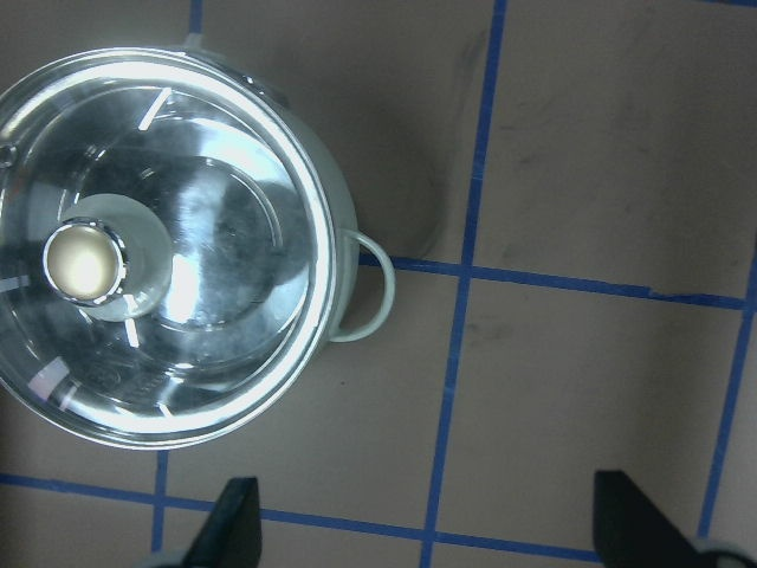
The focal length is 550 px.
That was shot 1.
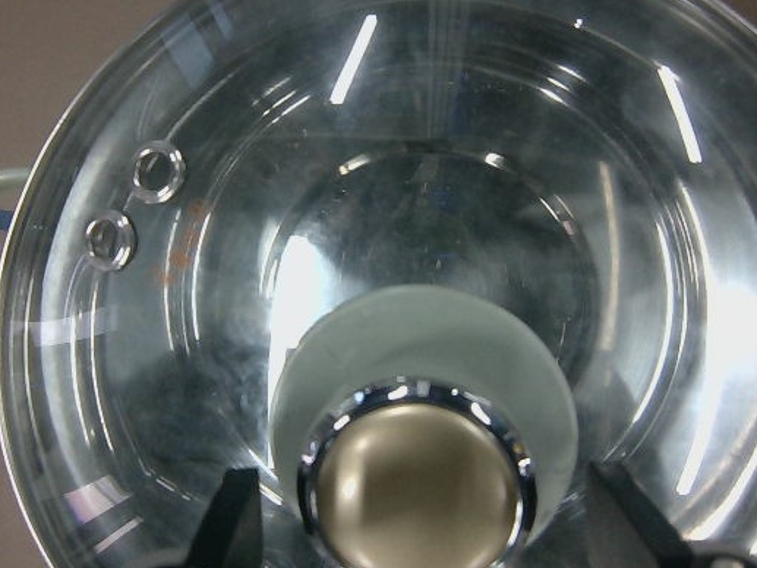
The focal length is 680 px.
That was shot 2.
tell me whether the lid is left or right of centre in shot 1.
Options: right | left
left
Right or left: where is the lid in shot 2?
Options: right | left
right
